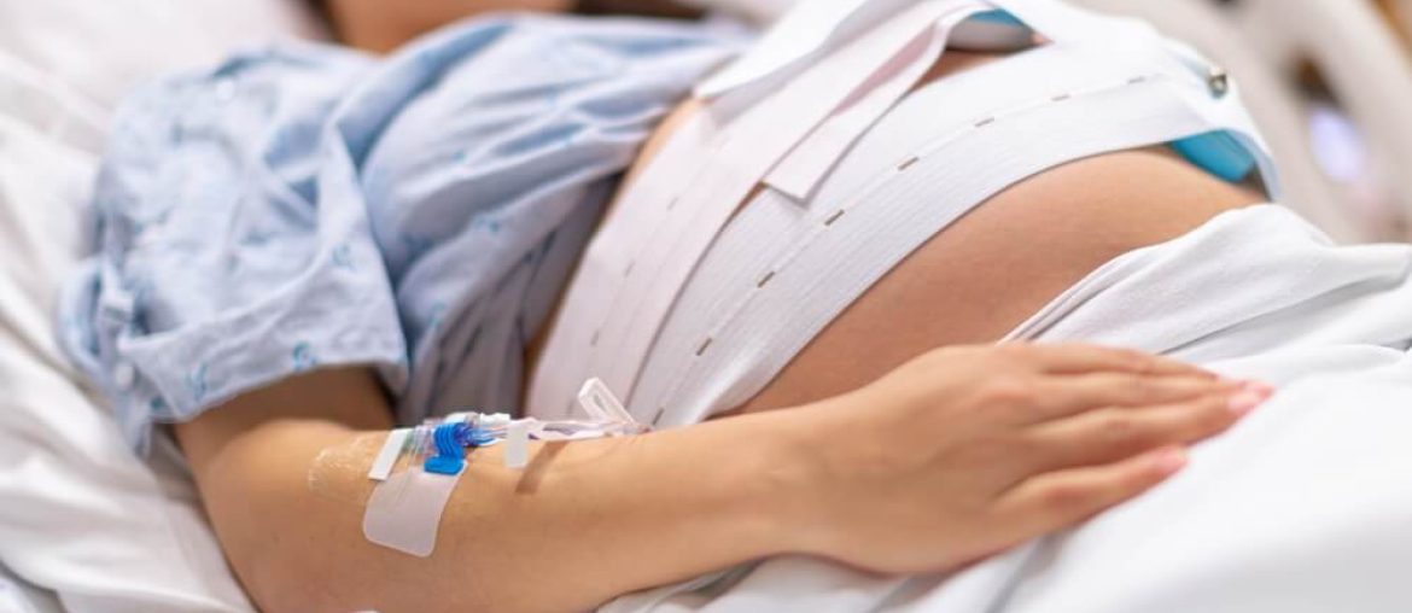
Q1. How far would I have to move to get from the white elastic strap at column 867, row 221 to the blue patterned hospital gown at column 366, row 208 in a straight line? Give it in mm. Answer in a sentence.
A1. The straight-line distance between the white elastic strap at column 867, row 221 and the blue patterned hospital gown at column 366, row 208 is 259mm.

Q2. Which is further off, the white elastic strap at column 867, row 221 or the blue patterned hospital gown at column 366, row 208? Answer in a sentence.
A2. Of the pair the white elastic strap at column 867, row 221 and the blue patterned hospital gown at column 366, row 208, the one farther out is the blue patterned hospital gown.

Q3. How much distance separates the camera from the white adhesive tape at column 408, row 511? Give it in mm. Answer in a sentence.
A3. The distance from the camera to the white adhesive tape at column 408, row 511 is 744mm.

